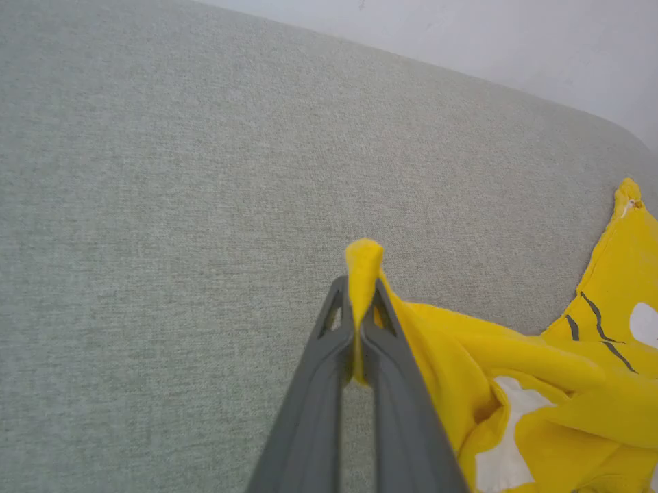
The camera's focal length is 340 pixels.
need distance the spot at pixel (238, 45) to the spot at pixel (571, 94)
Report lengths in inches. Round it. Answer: Around 27 in
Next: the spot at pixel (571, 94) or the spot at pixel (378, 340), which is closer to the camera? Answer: The spot at pixel (378, 340)
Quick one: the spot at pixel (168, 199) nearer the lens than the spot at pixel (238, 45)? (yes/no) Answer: Yes
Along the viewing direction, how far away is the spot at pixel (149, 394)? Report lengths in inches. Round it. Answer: Around 6 in
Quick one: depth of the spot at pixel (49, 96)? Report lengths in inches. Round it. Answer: Around 8 in
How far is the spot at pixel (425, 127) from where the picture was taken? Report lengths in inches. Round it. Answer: Around 11 in
